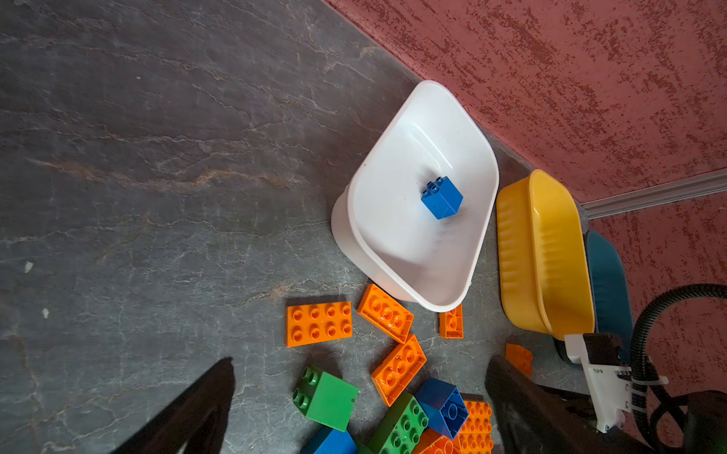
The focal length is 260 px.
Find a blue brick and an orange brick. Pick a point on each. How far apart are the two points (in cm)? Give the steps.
Blue brick: at (443, 197), depth ≈ 32.8 cm
Orange brick: at (316, 324), depth ≈ 23.6 cm
Difference across the image ≈ 18.8 cm
Depth difference = 32.8 − 23.6 = 9.2 cm
Distance = √(difference across the image² + depth difference²) = √(18.8² + 9.2²) = 20.9 cm
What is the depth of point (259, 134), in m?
0.256
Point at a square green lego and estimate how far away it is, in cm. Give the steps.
Pixel: (324, 396)
Edge pixels: (298, 386), (352, 410)
Span in pixels = √((352 − 298)² + (410 − 386)²) = 59 px
Actual span ≈ 4.9 cm
Distance from the camera = focal length × actual span ÷ span in pixels = 260 × 4.9 ÷ 59 = 21.6 cm
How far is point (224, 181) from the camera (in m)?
0.231
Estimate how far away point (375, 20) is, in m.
0.379
